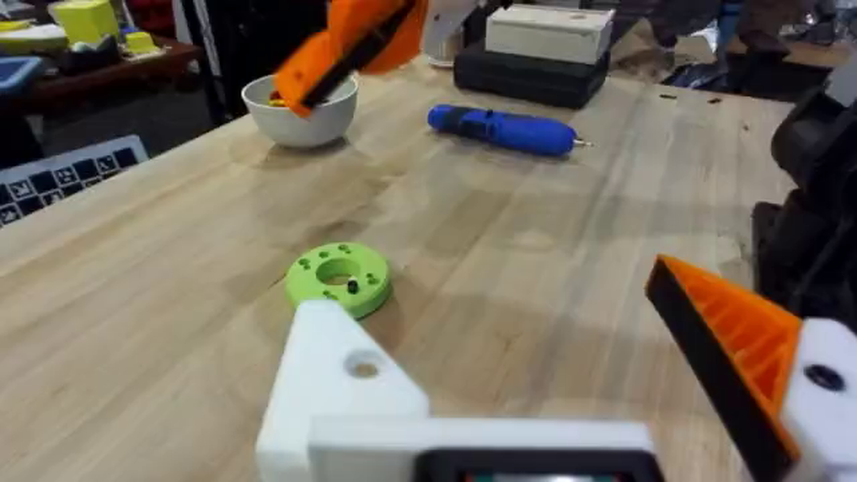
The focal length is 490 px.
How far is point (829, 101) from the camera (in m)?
0.364
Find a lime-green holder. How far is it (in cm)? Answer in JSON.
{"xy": [338, 276], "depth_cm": 43.9}
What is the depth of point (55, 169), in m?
1.312
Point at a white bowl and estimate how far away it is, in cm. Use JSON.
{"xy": [307, 130], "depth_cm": 61.3}
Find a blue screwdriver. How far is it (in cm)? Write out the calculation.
Position in the image: (502, 129)
Endpoints: (427, 117), (576, 142)
Span in pixels = sqrt((576 - 427)^2 + (142 - 117)^2) = 151 px
True span: about 20.7 cm
Distance = focal length * true span / span in pixels = 490 * 20.7 / 151 = 67.2 cm
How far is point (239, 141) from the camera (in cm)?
68.6
